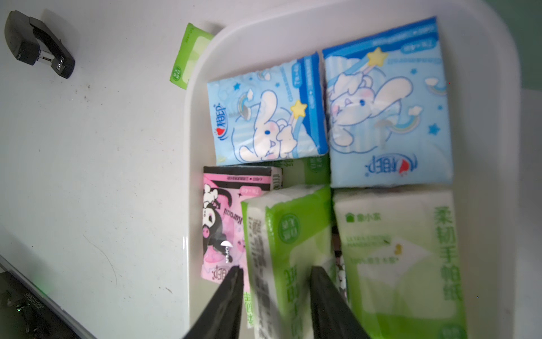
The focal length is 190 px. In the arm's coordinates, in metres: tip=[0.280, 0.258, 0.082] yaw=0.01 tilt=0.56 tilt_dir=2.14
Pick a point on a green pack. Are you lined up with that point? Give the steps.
Green pack: pixel (293, 234)
Going straight down, the gripper lands at: (272, 276)
Offset right in the picture ≈ 0.013 m
Offset up in the picture ≈ 0.025 m
Picture right, in the arm's axes = (cos(yaw), sin(yaw)) = (cos(0.01), sin(0.01)) = (1.000, 0.010)
Picture up, in the arm's axes = (-sin(yaw), cos(yaw)) = (-0.010, 1.000)
Move = offset right · picture right + offset up · picture up = 0.013 · (1.000, 0.010) + 0.025 · (-0.010, 1.000) = (0.013, 0.025) m
New position = tip + move = (0.280, 0.258) + (0.013, 0.025) = (0.293, 0.283) m
Length of the move = √(0.013² + 0.025²) = 0.028 m
Lined up (within 0.02 m)? 0.028 ≥ 0.02, so no
